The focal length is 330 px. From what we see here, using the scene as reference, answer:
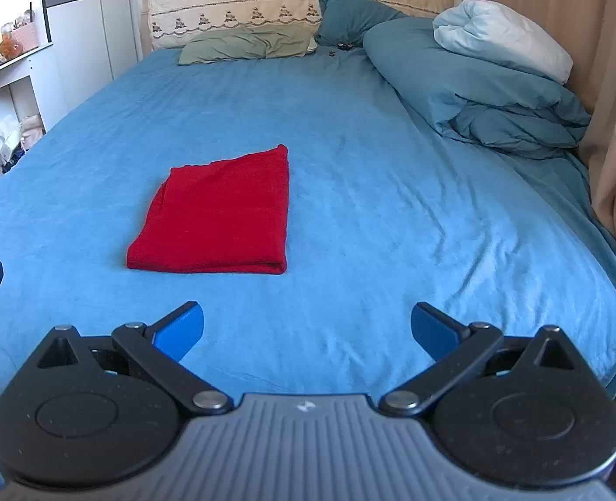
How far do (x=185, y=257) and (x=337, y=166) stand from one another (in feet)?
1.08

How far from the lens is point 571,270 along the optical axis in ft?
1.30

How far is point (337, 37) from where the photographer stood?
1403 millimetres

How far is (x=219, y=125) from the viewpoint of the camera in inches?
28.74

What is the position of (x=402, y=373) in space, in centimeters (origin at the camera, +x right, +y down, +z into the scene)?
(9.9, 12.9, 31.4)

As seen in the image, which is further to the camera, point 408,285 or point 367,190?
point 367,190

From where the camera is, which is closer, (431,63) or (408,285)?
(408,285)

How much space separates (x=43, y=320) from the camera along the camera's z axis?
1.077 ft

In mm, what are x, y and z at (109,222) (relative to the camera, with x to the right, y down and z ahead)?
(-335, -43, 473)

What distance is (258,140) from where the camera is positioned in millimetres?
669

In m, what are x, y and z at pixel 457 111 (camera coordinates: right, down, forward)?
(0.344, -0.313, 0.637)

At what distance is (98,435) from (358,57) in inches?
58.52

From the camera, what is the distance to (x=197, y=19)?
55.85 inches

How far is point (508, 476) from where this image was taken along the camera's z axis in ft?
0.12

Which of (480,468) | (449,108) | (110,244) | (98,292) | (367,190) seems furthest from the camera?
(449,108)

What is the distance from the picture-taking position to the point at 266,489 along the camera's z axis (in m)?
0.04

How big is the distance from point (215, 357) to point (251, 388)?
53mm

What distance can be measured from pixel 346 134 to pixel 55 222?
633mm

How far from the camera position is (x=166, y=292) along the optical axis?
38.0 centimetres

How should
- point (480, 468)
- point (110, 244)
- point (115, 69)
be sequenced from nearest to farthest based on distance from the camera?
point (480, 468) → point (110, 244) → point (115, 69)

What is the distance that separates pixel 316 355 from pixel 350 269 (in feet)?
0.42

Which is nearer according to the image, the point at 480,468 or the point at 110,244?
the point at 480,468

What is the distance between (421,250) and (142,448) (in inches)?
17.33
